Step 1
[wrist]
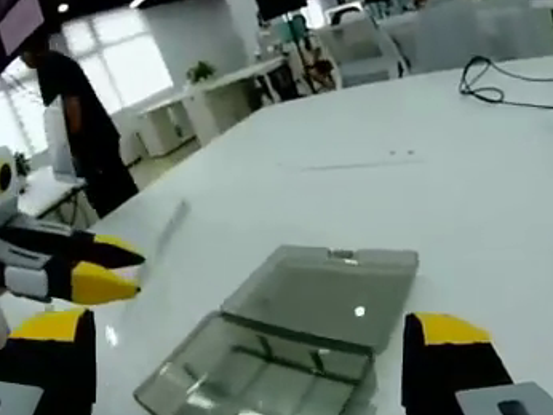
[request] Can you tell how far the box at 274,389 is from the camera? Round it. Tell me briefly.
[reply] Close to 26 centimeters.
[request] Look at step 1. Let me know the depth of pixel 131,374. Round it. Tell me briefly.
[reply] Depth: 32 centimeters.
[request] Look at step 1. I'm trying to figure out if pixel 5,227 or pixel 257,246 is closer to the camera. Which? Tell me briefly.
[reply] Looks like pixel 5,227.
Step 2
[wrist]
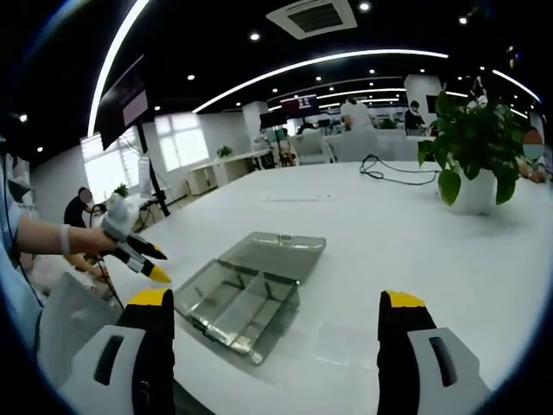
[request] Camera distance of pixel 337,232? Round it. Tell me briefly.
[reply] 38 centimeters, roughly.
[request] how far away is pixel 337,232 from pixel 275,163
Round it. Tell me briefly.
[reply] Around 409 centimeters, point to point.
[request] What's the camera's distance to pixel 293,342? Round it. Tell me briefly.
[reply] Looks like 18 centimeters.
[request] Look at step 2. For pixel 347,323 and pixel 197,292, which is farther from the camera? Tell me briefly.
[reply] Pixel 197,292 lies farther out.
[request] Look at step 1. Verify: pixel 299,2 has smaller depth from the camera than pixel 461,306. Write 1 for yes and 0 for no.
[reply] 0
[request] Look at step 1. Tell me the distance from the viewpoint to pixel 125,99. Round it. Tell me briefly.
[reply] Roughly 471 centimeters from the viewpoint.
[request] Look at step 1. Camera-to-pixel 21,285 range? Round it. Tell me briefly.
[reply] It's about 18 centimeters away.
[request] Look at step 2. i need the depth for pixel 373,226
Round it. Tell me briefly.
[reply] The depth is 36 centimeters.
